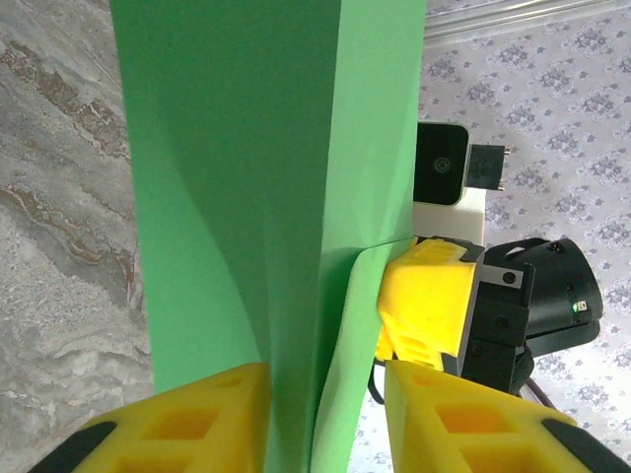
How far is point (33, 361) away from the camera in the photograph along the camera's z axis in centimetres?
24.6

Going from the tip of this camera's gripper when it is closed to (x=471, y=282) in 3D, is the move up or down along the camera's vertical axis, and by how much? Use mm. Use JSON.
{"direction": "up", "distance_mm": 19}

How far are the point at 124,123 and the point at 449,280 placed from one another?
34.3 cm

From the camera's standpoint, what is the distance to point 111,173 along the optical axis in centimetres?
33.6

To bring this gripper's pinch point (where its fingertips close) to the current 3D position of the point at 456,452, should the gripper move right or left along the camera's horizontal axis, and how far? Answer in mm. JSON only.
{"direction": "right", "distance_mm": 18}

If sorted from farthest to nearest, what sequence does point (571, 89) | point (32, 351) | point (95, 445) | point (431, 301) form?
point (571, 89), point (32, 351), point (431, 301), point (95, 445)

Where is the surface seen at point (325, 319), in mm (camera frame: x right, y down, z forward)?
(1, 19, 91)

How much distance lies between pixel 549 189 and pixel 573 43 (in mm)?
258

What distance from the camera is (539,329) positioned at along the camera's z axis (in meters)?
0.25

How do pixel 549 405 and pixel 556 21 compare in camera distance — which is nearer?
pixel 549 405

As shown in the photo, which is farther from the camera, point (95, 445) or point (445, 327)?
point (445, 327)

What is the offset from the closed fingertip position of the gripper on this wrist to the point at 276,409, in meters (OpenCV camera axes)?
(-0.012, 0.006, 0.000)

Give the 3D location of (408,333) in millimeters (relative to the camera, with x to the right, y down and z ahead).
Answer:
(30, 33, 133)

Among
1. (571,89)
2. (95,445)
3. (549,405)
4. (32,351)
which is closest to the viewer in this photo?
(95,445)

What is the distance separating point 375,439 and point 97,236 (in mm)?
561

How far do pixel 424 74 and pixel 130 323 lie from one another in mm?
681

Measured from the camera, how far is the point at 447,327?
0.13 meters

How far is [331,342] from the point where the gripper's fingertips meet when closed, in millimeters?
9

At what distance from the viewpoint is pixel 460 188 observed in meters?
0.20

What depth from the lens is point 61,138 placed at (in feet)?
0.94

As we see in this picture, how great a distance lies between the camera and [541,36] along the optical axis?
0.68m

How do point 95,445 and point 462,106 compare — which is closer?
point 95,445

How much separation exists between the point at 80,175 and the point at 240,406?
11.88 inches

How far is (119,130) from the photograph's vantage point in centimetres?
35.2

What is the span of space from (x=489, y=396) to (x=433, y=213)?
147 mm

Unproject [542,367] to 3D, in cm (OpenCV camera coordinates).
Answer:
(34.3, 20.1, 59.1)

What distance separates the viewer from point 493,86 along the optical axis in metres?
0.71
